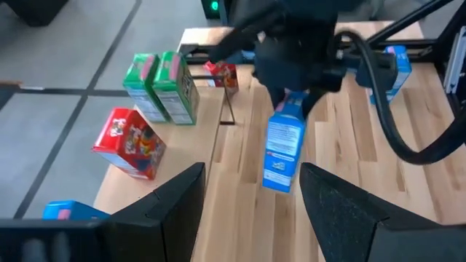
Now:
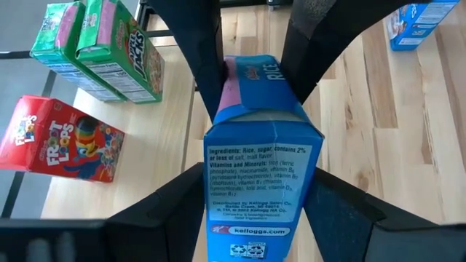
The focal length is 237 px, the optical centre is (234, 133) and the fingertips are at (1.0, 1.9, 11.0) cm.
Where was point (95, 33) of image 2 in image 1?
[167, 72]
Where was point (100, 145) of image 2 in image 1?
[152, 149]
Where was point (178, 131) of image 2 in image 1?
[206, 148]
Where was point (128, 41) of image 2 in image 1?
[183, 79]
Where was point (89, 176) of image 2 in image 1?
[142, 170]
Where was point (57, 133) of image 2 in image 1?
[132, 133]
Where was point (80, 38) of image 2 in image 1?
[156, 75]
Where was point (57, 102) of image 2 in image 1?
[136, 113]
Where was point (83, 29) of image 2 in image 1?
[159, 69]
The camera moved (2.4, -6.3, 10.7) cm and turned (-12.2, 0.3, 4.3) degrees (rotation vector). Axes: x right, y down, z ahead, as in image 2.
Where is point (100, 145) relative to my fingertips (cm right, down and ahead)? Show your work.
Match in image 1: (152, 149)
Lens distortion: small
Without the rotation = (152, 149) rotated by (12.2, -0.3, -4.3) degrees = (150, 105)
Disparity in x = 150 - 100 = 50 px
Pixels from centre = 150 - 234 = -84 px
Depth = (focal length × move right - pixels from centre × move ahead) / disparity = (237 × 2.4 - (-84) × 10.7) / 50 = (568.8 - (-898.8)) / 50 = 1467.6 / 50 = 29.4 cm
Right of the camera ≈ -16.8 cm
Down from the camera ≈ 1.6 cm
From the fingertips = (right, down, depth) - fingertips = (-16.8, 1.6, 29.4) - (1.0, 1.9, 11.0) = (-17.8, -0.3, 18.4) cm
If I closed now, would that point be between the fingertips? no
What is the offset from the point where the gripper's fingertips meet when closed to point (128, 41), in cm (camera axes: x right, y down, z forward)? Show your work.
Match in image 1: (183, 79)
Lens distortion: small
Without the rotation = (183, 79) rotated by (12.2, -0.3, -4.3) degrees = (172, 27)
Disparity in x = 172 - 128 = 44 px
Pixels from centre = 172 - 234 = -62 px
Depth = (focal length × move right - pixels from centre × move ahead) / disparity = (237 × 2.4 - (-62) × 10.7) / 44 = (568.8 - (-663.4)) / 44 = 1232.2 / 44 = 28.0 cm
Right of the camera ≈ -12.7 cm
Down from the camera ≈ -11.0 cm
From the fingertips = (right, down, depth) - fingertips = (-12.7, -11.0, 28.0) - (1.0, 1.9, 11.0) = (-13.7, -12.9, 17.0) cm
If I closed now, would that point be between the fingertips? no
